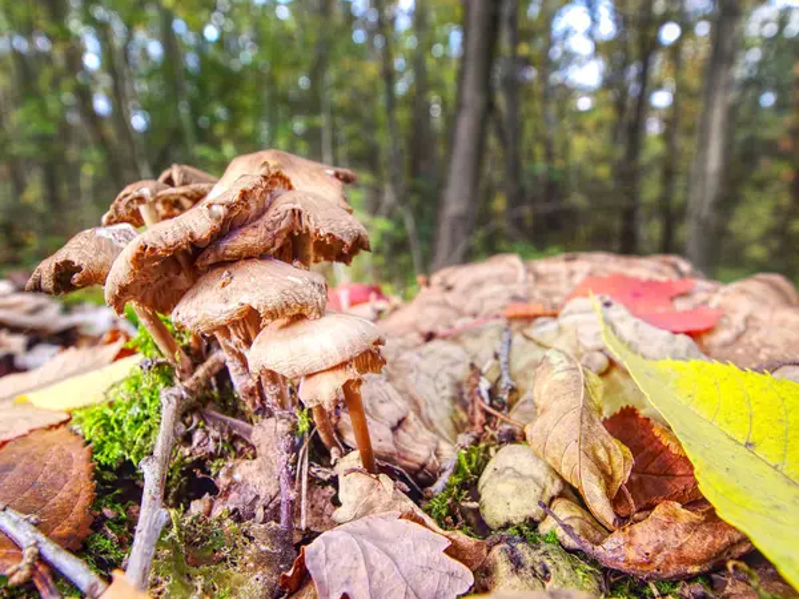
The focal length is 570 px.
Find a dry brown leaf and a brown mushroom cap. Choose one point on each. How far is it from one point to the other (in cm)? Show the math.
Dry brown leaf: pixel (577, 434), depth: about 14.5 cm
Brown mushroom cap: pixel (184, 238), depth: about 13.4 cm
Difference in the image plane: about 10.7 cm
Depth difference = 14.5 - 13.4 = 1.1 cm
Distance = sqrt(difference in the image plane^2 + depth difference^2) = sqrt(10.7^2 + 1.1^2) = 10.8 cm
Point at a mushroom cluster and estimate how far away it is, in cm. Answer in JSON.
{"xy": [239, 281], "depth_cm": 13.7}
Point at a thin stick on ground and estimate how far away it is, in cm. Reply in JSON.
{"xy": [160, 469], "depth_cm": 14.2}
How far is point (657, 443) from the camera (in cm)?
14.8
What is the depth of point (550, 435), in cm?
15.0
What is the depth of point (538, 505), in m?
0.146
